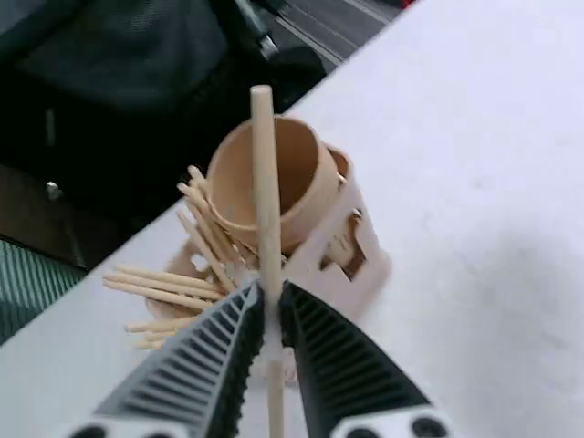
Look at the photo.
### Depth to the spot at pixel (390, 335), please. [mm] Leave out the unit.
340

### Depth to the spot at pixel (172, 109), please. [mm] Leave out the unit.
677

### Depth to the spot at pixel (531, 119), please. [mm] Leave out the unit.
362

### Depth to the spot at pixel (478, 416), please. [mm] Leave out the unit.
296

### Depth to the spot at pixel (99, 331), please. [mm] Leave out the unit.
454

### Depth to the spot at pixel (109, 283), please. [mm] Leave out the unit.
238

### What's the depth to the spot at pixel (110, 369)? [mm] Leave out the unit.
429

